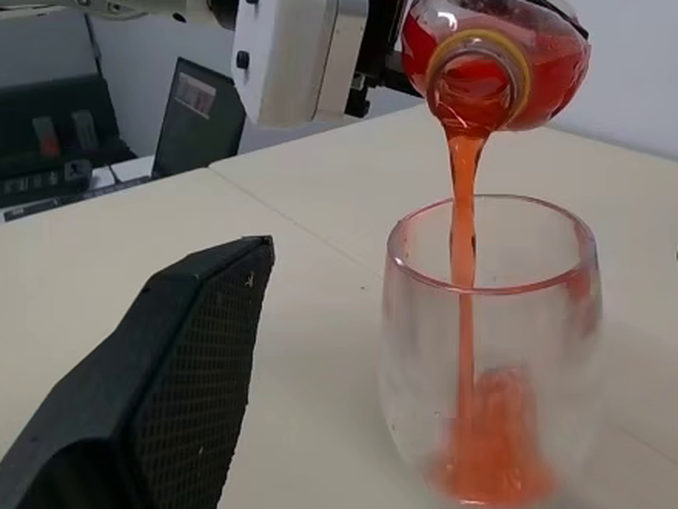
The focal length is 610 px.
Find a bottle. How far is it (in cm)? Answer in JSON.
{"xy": [495, 60], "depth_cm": 17.1}
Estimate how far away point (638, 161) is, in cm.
66.5
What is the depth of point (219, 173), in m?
0.70
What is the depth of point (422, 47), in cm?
17.4
